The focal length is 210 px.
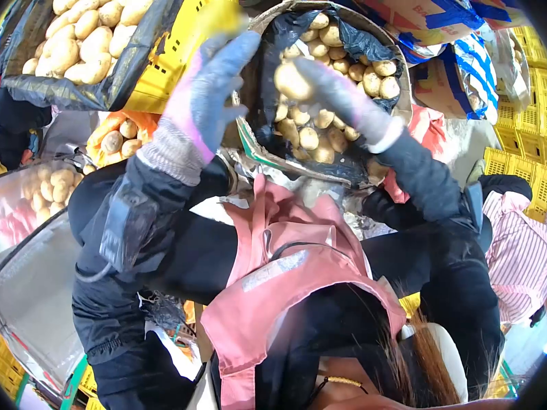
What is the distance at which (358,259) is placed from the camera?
0.436m

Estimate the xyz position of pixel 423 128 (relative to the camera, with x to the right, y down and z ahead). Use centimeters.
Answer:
(42.0, -21.0, 44.6)

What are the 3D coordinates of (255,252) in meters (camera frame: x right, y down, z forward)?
(-0.034, 0.092, 0.404)

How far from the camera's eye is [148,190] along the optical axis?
0.153 meters

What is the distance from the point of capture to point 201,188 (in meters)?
0.462

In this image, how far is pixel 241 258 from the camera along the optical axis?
38.0 cm

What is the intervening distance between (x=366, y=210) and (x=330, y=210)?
164mm

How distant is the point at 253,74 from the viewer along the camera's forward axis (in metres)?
0.512

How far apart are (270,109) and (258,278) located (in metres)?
0.419

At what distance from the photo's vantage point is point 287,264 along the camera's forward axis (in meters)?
0.288

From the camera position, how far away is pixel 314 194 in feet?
2.450

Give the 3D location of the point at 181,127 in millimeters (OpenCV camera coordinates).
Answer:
(-71, -61, 144)

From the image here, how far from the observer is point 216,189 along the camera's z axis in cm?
54.7

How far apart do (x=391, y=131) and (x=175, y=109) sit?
0.268 metres

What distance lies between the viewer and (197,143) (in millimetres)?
159
